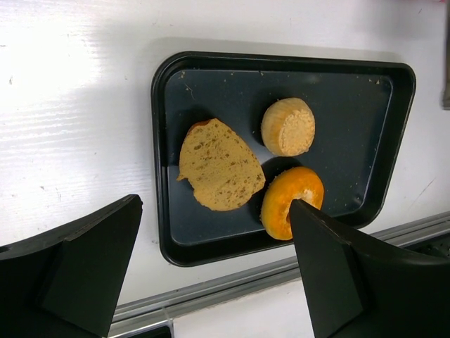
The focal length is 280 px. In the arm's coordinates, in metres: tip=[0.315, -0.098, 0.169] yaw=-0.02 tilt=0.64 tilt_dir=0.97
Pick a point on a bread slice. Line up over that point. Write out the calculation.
Bread slice: pixel (222, 170)
Going straight down, the gripper lands at: (164, 139)
Error right in the picture ≈ 0.057 m
Error up in the picture ≈ -0.035 m
Picture right, in the arm's axes = (cos(yaw), sin(yaw)) = (cos(-0.02), sin(-0.02)) = (1.000, -0.020)
Picture up, in the arm's axes = (-sin(yaw), cos(yaw)) = (0.020, 1.000)
Move = error right × picture right + error up × picture up = 0.057 × (1.000, -0.020) + (-0.035) × (0.020, 1.000) = (0.056, -0.036) m
Goal = tip + move = (0.315, -0.098) + (0.056, -0.036) = (0.371, -0.134) m
Distance to move = √(0.056² + (-0.036)²) = 0.067 m
Lined up before the move (within 0.02 m)? 0.067 ≥ 0.02, so no
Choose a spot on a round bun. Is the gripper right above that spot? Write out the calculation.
Round bun: pixel (299, 183)
Going straight down, the gripper lands at: (164, 139)
Error right in the picture ≈ 0.151 m
Error up in the picture ≈ -0.061 m
Picture right, in the arm's axes = (cos(yaw), sin(yaw)) = (cos(-0.02), sin(-0.02)) = (1.000, -0.020)
Picture up, in the arm's axes = (-sin(yaw), cos(yaw)) = (0.020, 1.000)
Move = error right × picture right + error up × picture up = 0.151 × (1.000, -0.020) + (-0.061) × (0.020, 1.000) = (0.150, -0.064) m
Goal = tip + move = (0.315, -0.098) + (0.150, -0.064) = (0.465, -0.162) m
Distance to move = √(0.150² + (-0.064)²) = 0.163 m
Lined up (within 0.02 m)? 0.163 ≥ 0.02, so no
